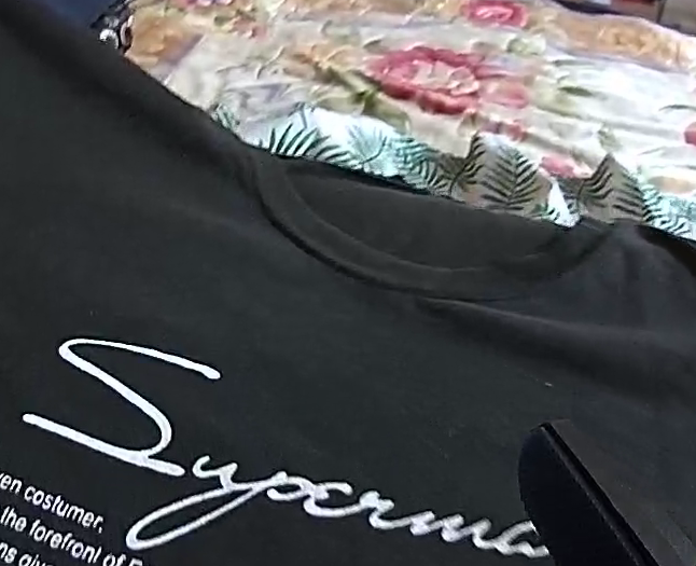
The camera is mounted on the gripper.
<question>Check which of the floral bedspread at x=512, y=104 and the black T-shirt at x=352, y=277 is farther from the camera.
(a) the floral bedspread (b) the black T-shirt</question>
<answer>(a) the floral bedspread</answer>
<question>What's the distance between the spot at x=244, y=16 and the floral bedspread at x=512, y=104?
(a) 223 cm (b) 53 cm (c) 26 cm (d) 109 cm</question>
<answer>(b) 53 cm</answer>
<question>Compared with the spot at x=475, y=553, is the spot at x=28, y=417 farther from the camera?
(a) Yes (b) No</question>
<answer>(a) Yes</answer>
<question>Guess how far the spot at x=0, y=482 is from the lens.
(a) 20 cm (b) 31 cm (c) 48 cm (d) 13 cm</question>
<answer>(a) 20 cm</answer>
